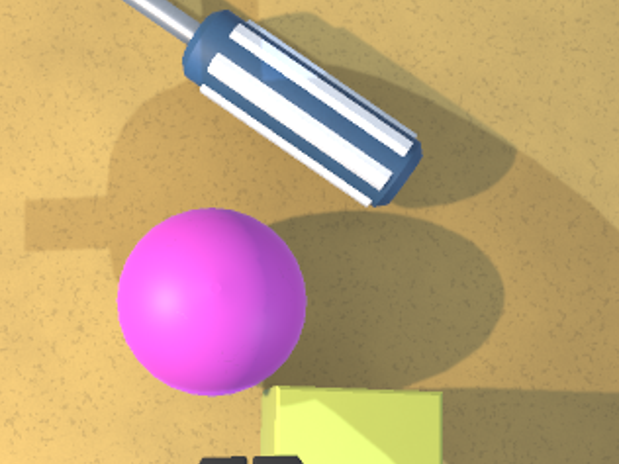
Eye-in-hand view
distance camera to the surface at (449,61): 32 centimetres
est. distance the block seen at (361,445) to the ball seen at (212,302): 6 centimetres
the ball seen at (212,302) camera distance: 24 centimetres
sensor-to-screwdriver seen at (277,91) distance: 28 centimetres
